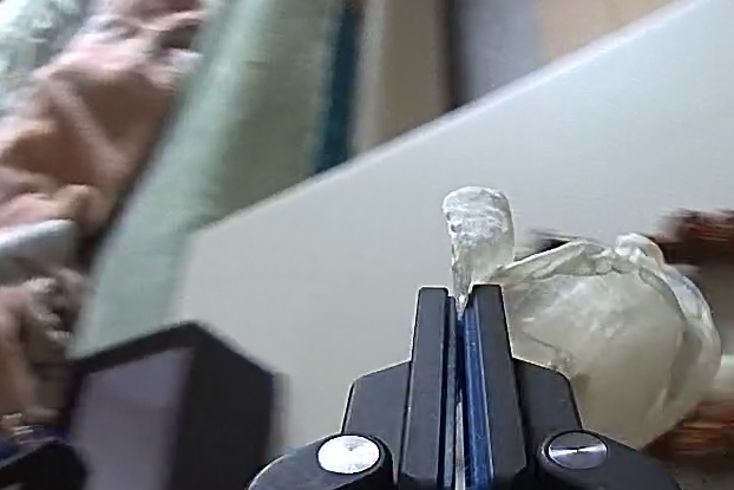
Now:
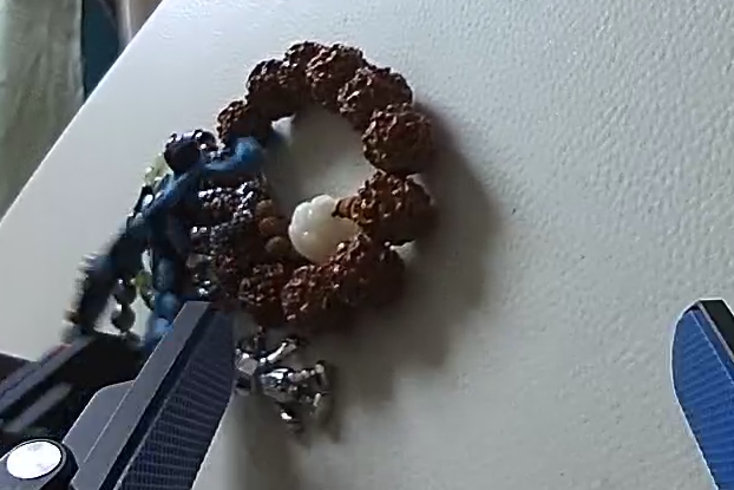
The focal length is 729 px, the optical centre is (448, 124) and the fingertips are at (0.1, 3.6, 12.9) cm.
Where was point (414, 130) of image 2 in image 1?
out of view
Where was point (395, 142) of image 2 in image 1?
out of view
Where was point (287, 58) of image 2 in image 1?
[720, 219]
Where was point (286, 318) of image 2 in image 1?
[678, 453]
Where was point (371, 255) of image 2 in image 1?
out of view
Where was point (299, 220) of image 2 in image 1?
[711, 369]
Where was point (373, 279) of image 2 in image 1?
out of view
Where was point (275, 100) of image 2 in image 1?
[687, 247]
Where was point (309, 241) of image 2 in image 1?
[724, 393]
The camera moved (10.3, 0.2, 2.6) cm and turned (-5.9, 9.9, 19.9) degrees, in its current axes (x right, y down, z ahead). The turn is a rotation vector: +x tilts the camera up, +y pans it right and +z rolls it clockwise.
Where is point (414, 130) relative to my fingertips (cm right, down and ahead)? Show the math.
Match in image 1: out of view, so can't triangulate
Estimated depth ≈ 18.3 cm
Right of the camera = (x − centre x) × depth / focal length = (414 − 448) × 18.3 / 729 = -0.9 cm
Down from the camera = (y − centre y) × depth / focal length = (130 − 124) × 18.3 / 729 = 0.2 cm
Offset = (right, down, depth) − fingertips = (-0.9, 0.2, 18.3) − (0.1, 3.6, 12.9) = (-1.0, -3.4, 5.4) cm
Would closing now pinch that exact spot? no
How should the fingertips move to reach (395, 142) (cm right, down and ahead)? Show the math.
Match in image 1: out of view, so can't triangulate
Estimated depth ≈ 18.2 cm
Right of the camera = (x − centre x) × depth / focal length = (395 − 448) × 18.2 / 729 = -1.3 cm
Down from the camera = (y − centre y) × depth / focal length = (142 − 124) × 18.2 / 729 = 0.4 cm
Offset = (right, down, depth) − fingertips = (-1.3, 0.4, 18.2) − (0.1, 3.6, 12.9) = (-1.4, -3.2, 5.3) cm
Would closing now pinch that exact spot? no
